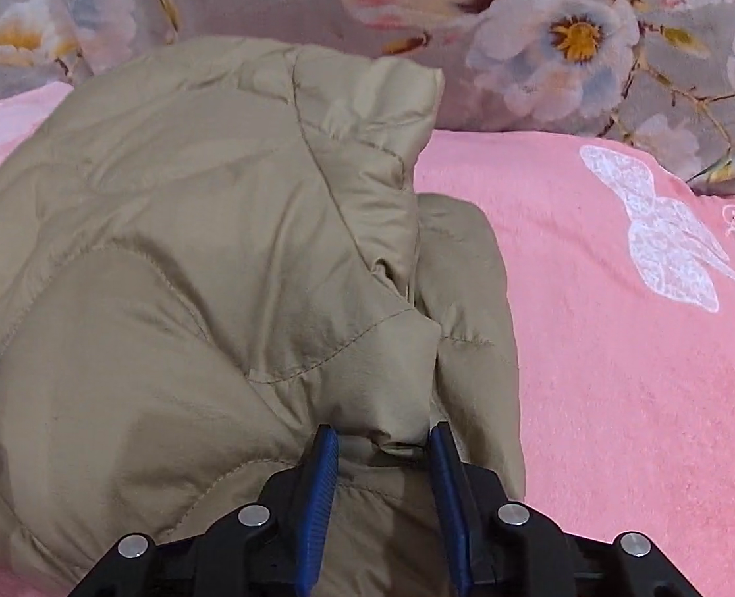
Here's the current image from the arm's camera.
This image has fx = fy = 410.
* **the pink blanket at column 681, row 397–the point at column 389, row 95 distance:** 10.0 inches
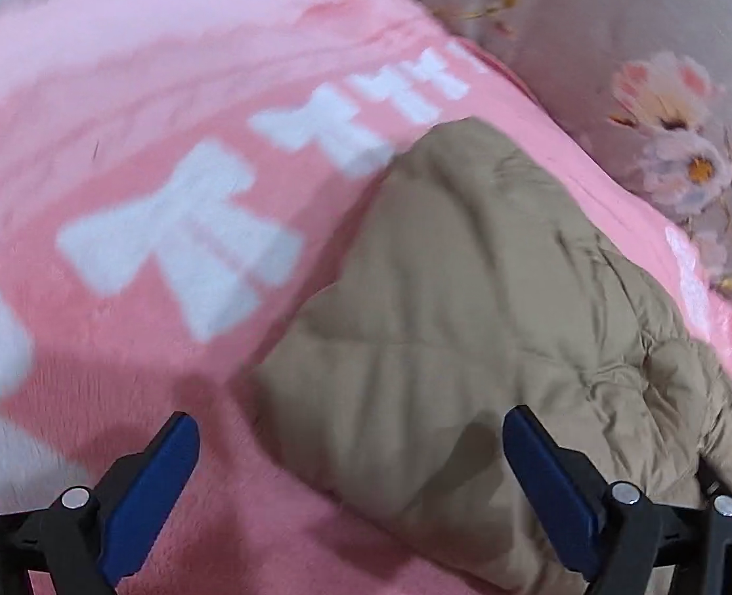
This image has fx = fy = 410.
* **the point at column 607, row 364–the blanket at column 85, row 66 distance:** 15.2 inches
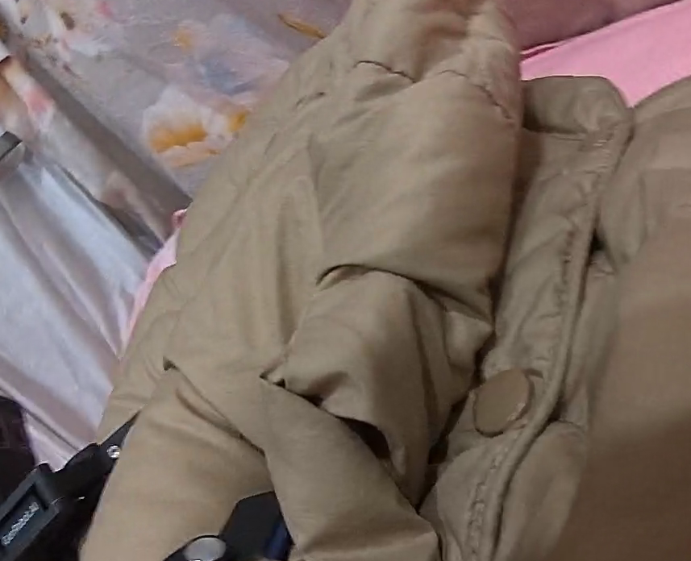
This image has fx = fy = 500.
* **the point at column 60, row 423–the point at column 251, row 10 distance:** 23.4 inches
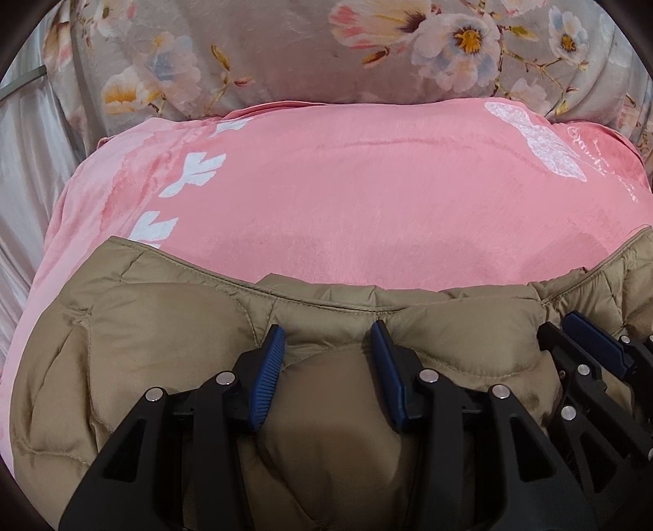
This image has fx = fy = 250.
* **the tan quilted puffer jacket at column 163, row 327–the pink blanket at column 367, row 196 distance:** 7.8 inches
